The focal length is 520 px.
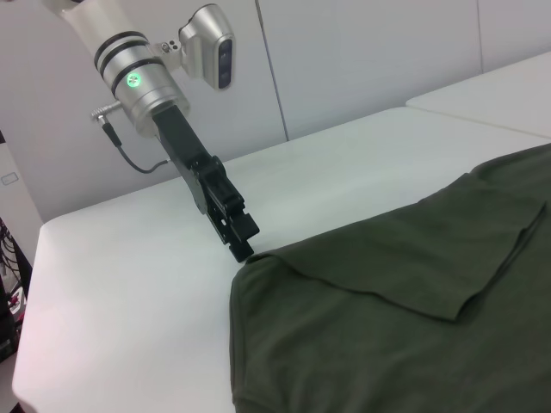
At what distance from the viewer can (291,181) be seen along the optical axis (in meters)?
0.667

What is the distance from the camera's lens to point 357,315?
0.376 meters

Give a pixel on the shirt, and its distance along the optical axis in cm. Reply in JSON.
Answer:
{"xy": [414, 309], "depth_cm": 36.8}

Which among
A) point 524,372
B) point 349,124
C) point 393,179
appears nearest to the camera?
point 524,372

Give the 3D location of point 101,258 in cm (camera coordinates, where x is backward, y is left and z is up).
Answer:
(-57.5, 19.7, -5.6)

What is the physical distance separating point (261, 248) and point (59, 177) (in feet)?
1.254

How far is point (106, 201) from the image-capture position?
2.482ft

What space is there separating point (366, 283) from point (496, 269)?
0.314ft

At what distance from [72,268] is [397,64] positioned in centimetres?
61.6

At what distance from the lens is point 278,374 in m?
0.337

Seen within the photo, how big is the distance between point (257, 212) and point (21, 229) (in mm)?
1129

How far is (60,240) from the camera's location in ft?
2.138

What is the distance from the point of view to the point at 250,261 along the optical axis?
18.59 inches

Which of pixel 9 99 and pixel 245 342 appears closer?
pixel 245 342

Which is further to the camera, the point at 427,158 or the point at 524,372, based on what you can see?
the point at 427,158

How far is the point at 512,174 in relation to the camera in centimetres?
53.5

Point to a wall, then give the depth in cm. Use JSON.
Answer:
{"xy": [362, 59], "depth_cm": 86.4}

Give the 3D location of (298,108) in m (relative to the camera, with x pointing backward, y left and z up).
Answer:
(-0.850, -0.028, 0.161)

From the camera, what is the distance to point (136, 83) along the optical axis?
0.479 metres
